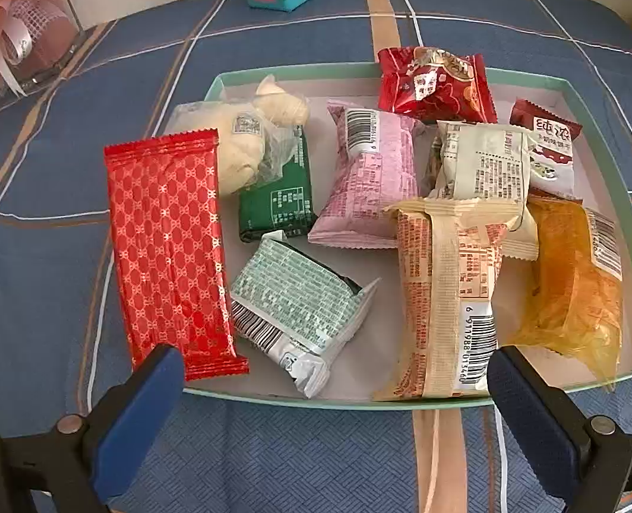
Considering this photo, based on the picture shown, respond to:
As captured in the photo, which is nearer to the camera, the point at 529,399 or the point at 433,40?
the point at 529,399

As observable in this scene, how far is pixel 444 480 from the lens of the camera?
15.0 cm

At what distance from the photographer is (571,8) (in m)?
0.334

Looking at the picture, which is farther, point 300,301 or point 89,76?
point 89,76

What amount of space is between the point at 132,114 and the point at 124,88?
0.058m

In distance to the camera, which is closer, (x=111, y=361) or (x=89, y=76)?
(x=111, y=361)

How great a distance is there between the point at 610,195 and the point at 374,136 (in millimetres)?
175

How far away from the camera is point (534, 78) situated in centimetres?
23.0

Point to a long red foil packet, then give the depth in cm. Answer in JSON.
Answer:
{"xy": [168, 249], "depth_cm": 16.1}

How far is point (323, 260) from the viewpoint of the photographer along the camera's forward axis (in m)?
0.211

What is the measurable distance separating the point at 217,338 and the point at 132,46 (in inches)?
16.19

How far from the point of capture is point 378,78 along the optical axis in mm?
253

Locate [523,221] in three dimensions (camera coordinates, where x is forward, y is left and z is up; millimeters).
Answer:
(164, -105, 17)

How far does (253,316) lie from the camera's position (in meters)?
0.173

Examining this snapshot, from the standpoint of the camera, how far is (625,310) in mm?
162

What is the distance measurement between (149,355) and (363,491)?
5.05 inches

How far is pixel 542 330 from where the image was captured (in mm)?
140

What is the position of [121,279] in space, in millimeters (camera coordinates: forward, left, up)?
(158, 93, -12)
